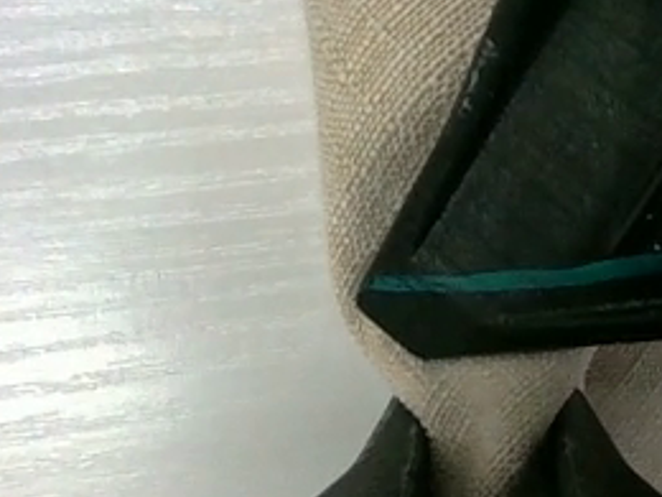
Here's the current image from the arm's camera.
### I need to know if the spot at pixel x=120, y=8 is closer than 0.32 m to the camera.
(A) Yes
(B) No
(A) Yes

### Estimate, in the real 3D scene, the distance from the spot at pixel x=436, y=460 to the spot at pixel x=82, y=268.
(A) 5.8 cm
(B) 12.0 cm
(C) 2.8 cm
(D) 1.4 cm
(A) 5.8 cm

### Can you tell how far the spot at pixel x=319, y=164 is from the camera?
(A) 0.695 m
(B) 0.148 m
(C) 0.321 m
(B) 0.148 m

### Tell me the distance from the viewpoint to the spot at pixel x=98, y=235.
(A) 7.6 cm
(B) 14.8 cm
(B) 14.8 cm

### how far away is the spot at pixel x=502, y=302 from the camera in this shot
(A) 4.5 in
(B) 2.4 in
(A) 4.5 in

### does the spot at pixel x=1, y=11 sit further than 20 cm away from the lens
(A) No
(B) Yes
(A) No

